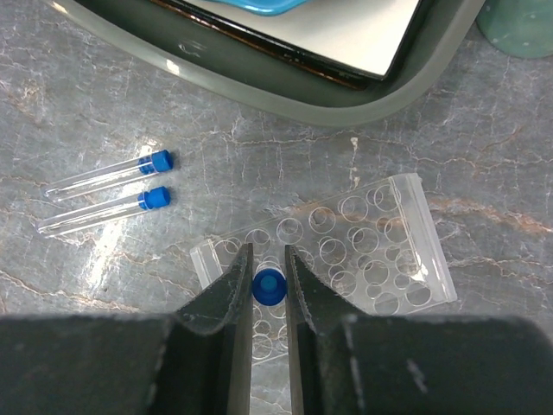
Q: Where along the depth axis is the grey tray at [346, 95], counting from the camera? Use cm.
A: About 20.3 cm
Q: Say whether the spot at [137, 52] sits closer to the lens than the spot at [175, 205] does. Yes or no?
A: Yes
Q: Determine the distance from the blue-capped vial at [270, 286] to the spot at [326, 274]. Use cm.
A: About 10.2 cm
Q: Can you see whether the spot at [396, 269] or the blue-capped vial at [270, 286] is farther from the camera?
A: The spot at [396, 269]
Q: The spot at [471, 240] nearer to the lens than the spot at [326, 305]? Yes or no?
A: No
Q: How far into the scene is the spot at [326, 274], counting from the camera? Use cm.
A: About 22.0 cm
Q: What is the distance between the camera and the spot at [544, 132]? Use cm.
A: About 21.6 cm
